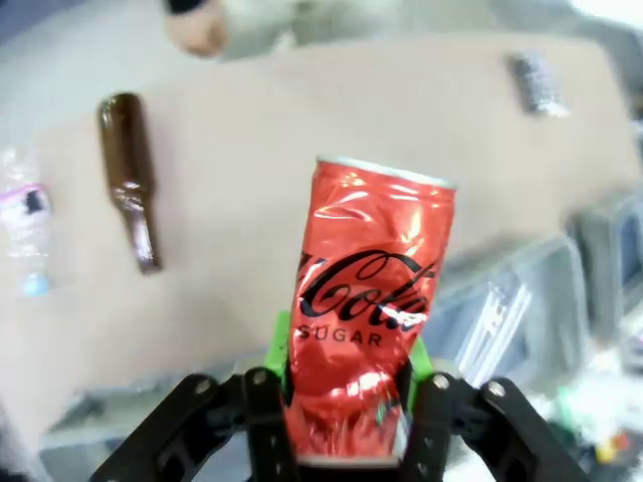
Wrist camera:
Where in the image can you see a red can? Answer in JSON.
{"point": [372, 301]}
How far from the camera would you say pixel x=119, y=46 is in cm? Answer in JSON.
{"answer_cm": 95.6}
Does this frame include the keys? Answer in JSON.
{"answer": false}
